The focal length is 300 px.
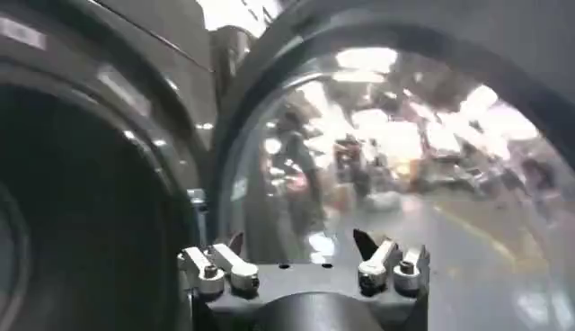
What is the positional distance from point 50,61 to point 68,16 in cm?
4.9

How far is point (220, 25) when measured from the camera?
25.65 inches

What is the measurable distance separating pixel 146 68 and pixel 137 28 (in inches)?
2.42

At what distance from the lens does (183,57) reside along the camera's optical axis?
1.655 feet

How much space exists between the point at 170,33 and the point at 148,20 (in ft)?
0.160

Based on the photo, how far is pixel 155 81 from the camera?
1.351 feet

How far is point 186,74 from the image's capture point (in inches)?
19.97

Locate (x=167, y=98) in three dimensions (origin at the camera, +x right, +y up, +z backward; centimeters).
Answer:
(-17.7, 10.4, -43.4)

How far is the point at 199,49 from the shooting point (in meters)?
0.559

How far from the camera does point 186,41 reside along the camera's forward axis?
0.514 m

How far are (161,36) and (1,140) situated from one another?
0.268 m

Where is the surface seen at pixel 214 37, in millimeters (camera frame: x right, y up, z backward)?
(-158, 282, -632)

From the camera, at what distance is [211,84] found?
58.9cm

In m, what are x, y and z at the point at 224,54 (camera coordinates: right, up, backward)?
(-0.141, 0.252, -0.650)

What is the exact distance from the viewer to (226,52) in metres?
0.656

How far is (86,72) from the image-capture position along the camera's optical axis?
0.319 metres
